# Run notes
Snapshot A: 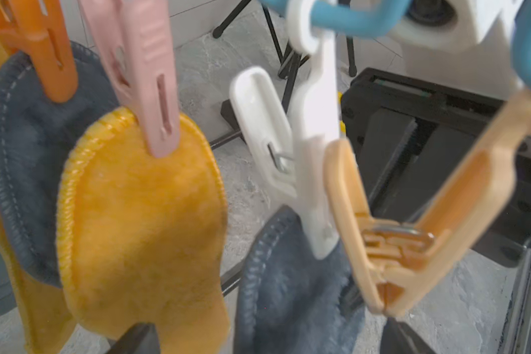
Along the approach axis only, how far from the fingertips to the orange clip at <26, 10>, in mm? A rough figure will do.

55

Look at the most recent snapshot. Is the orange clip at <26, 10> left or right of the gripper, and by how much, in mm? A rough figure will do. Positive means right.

-80

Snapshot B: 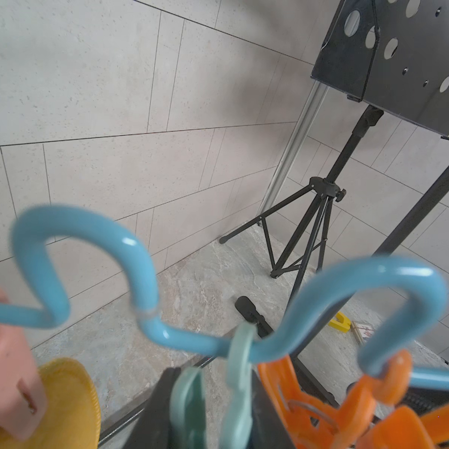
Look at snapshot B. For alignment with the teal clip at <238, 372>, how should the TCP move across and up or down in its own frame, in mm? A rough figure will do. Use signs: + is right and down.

[8, -18]

